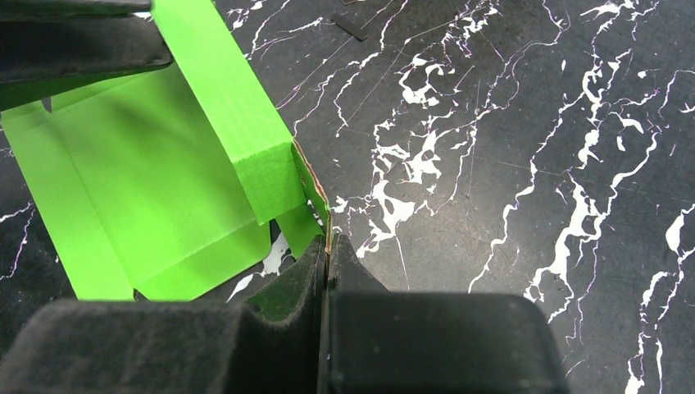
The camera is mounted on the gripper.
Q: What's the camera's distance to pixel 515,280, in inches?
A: Approximately 7.9in.
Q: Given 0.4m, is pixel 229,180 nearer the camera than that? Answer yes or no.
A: Yes.
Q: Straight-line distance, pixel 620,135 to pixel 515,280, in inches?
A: Approximately 5.2in.
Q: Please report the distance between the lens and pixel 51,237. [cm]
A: Approximately 18.2cm.
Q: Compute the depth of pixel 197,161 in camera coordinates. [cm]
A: Approximately 20.6cm.
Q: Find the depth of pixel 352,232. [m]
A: Approximately 0.203m.
